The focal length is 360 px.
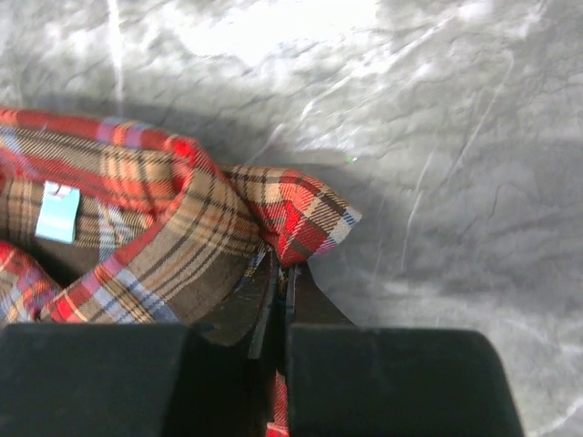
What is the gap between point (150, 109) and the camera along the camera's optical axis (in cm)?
16.3

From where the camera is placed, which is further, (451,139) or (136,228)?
(136,228)

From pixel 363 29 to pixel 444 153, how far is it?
0.048 m

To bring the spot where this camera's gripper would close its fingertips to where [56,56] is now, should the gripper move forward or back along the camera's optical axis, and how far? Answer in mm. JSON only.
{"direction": "forward", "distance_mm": 23}

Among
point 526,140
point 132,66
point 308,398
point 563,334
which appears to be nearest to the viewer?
point 308,398

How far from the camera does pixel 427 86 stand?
113 millimetres

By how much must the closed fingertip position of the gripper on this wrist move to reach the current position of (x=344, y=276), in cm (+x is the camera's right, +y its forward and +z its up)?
(2.6, 0.9, -0.8)

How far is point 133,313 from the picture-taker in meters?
0.134

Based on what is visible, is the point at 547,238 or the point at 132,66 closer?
the point at 547,238

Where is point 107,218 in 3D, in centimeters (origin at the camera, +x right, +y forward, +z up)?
(-8.0, 14.8, -0.1)

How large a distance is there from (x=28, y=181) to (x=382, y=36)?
0.156 metres

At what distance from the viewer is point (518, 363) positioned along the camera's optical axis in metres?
0.142

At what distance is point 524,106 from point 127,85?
0.516ft

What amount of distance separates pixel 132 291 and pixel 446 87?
13.0cm

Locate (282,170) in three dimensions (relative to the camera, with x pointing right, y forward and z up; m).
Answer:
(-0.006, 0.133, 0.017)

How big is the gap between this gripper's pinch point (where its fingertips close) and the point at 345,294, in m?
0.034

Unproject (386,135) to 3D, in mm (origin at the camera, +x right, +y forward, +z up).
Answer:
(31, 124, 28)

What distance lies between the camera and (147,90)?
0.159 metres

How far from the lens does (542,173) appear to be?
110 millimetres

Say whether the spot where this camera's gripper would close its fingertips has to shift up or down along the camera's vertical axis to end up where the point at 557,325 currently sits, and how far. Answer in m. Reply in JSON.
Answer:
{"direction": "down", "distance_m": 0.021}

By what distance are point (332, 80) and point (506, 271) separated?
0.302 ft

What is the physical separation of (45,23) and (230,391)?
0.640 ft

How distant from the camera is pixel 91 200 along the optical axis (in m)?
0.148

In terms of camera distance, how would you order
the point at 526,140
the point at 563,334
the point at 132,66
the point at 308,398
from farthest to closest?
the point at 132,66, the point at 563,334, the point at 526,140, the point at 308,398

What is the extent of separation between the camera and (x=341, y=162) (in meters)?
0.136

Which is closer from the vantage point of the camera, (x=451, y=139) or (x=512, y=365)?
(x=451, y=139)

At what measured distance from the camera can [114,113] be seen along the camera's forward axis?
17.3cm
